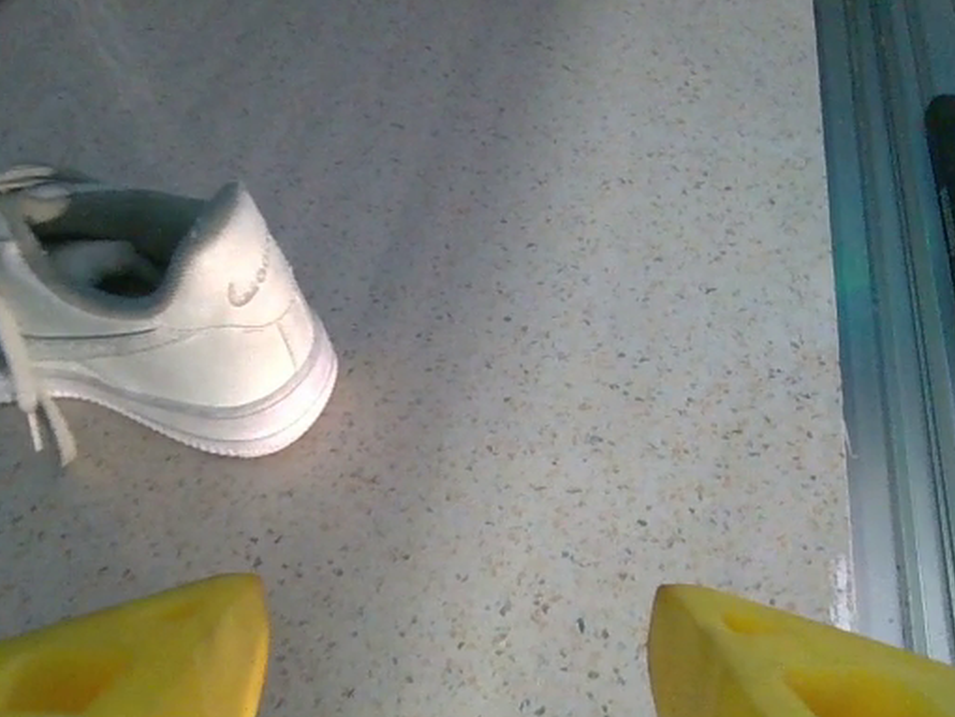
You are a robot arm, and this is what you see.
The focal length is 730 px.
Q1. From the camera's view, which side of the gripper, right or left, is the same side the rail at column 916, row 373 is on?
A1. Right.

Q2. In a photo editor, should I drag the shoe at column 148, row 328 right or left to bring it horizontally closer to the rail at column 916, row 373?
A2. Right.

